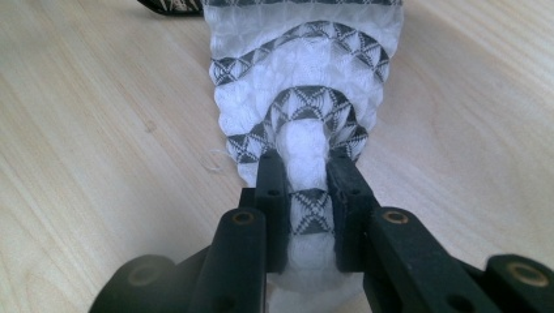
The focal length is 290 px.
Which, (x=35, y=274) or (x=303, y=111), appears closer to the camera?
(x=303, y=111)

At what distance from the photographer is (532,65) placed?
0.418 ft

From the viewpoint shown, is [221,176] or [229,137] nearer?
[229,137]

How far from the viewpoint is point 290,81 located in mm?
92

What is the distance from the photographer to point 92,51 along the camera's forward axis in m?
0.152

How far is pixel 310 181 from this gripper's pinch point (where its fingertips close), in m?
0.030

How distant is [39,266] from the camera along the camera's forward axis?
4.87 inches

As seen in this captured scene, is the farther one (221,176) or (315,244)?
(221,176)

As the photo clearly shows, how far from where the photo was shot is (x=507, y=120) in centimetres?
12.2

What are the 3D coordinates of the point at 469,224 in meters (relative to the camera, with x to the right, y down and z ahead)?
(0.077, 0.028, 0.112)

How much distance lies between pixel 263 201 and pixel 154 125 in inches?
3.44

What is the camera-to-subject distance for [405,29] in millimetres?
138

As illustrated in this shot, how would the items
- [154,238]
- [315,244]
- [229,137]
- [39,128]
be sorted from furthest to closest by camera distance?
[39,128] > [154,238] > [229,137] > [315,244]

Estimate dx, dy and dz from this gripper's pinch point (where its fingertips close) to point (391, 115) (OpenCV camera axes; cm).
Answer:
(4.3, -2.5, 1.5)

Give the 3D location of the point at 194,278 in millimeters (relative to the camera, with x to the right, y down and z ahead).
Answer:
(-18, 27, 62)

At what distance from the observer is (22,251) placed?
126mm

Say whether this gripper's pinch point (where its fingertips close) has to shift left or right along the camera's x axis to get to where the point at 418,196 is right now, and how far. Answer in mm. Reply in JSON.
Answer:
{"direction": "right", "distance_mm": 50}

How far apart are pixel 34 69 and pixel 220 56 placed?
114mm

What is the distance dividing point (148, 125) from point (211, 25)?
0.185 feet

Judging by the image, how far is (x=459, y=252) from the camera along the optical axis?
110 millimetres

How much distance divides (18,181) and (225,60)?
11.7 cm

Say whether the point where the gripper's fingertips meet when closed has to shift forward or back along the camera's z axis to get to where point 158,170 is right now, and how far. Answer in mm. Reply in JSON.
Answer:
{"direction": "forward", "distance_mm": 18}

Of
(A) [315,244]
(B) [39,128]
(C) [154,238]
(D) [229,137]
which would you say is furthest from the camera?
(B) [39,128]

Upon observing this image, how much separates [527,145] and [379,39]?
0.265ft

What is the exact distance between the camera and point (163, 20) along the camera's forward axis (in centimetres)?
15.3

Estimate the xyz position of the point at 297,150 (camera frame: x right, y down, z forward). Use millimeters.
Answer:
(6, -2, 84)

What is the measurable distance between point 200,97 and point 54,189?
8.1 cm
